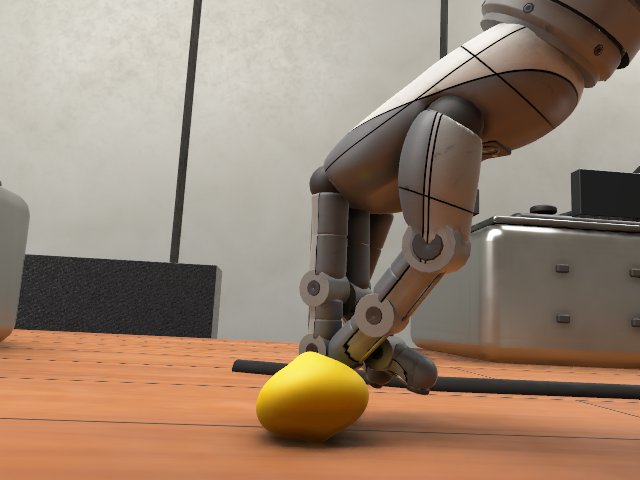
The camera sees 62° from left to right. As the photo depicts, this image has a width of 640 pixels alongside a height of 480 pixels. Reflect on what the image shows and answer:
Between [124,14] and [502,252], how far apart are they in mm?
1836

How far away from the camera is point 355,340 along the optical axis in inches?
8.89

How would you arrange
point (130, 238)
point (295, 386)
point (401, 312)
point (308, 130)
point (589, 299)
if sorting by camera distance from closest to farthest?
1. point (295, 386)
2. point (401, 312)
3. point (589, 299)
4. point (130, 238)
5. point (308, 130)

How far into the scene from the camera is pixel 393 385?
0.396 metres

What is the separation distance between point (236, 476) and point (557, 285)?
2.269ft

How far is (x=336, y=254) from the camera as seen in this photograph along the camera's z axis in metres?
0.238

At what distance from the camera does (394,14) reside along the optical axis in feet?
6.971

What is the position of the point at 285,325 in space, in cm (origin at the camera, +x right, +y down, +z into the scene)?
(-12.3, 30.6, 190.6)

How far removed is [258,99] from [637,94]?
1540 millimetres

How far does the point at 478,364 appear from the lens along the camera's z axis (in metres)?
0.703

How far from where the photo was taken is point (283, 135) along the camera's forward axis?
2008 millimetres

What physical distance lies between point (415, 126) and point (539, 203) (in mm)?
2030

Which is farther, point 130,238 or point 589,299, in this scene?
point 130,238

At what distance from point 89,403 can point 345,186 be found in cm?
16.5

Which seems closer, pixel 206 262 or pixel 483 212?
pixel 206 262

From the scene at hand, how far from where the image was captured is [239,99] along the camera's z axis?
2.012 metres

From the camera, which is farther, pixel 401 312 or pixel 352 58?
pixel 352 58

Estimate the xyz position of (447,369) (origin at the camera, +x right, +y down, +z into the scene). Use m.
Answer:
(0.142, 0.144, 0.592)

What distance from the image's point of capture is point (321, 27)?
2087 mm

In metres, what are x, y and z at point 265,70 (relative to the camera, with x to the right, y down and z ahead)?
(-0.209, -0.649, 2.039)

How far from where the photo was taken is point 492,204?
2.047 m

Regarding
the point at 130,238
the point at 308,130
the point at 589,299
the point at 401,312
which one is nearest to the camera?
the point at 401,312

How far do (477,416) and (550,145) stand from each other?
80.97 inches
